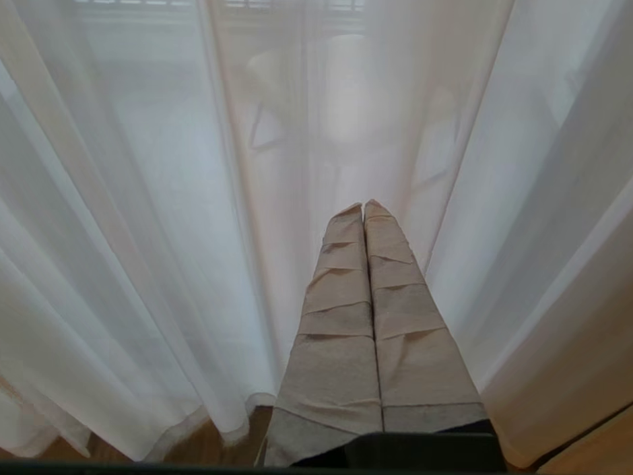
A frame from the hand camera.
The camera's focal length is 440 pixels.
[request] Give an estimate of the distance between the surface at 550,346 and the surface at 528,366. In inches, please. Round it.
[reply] About 3 in.
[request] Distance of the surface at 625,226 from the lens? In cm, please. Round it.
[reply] About 53 cm.
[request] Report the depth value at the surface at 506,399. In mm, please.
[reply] About 876 mm.
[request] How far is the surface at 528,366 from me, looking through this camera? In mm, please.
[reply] About 778 mm.
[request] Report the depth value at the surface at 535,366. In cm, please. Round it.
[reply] About 78 cm.
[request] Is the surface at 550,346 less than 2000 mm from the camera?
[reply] Yep.
